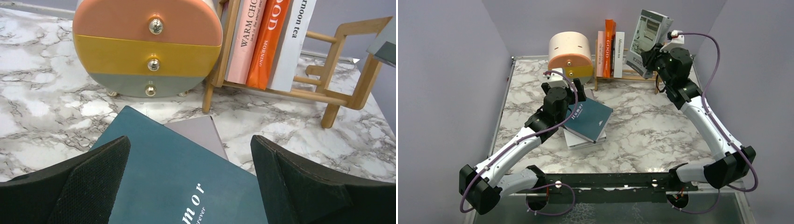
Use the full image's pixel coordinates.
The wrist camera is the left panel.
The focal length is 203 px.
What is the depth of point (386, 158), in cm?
56.1
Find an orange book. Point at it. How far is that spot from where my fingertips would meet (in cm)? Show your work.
Where the fingertips would meet: pixel (189, 139), depth ≈ 14.9 cm
Orange book: pixel (271, 46), depth ≈ 33.9 cm
Ahead = object depth − fingertip depth = 33.9 − 14.9 = 19.0 cm
Right of the fingertips ≈ 12.7 cm
Down from the fingertips ≈ -13.2 cm
Distance = √(ahead² + right² + down²) = √(19.0² + 12.7² + (-13.2)²) = 26.4 cm
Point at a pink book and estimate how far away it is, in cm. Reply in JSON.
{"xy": [246, 42], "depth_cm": 33.9}
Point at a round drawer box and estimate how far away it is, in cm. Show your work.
Location: (147, 46)
Edge pixels: (75, 48), (220, 48)
Apparent size = 220 − 75 = 145 px
True size ≈ 22.4 cm
Depth = focal length × true size / apparent size = 203 × 22.4 / 145 = 31.4 cm
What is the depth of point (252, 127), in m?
0.49
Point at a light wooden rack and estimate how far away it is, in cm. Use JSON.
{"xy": [299, 93], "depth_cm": 45.6}
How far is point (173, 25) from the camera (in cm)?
28.7
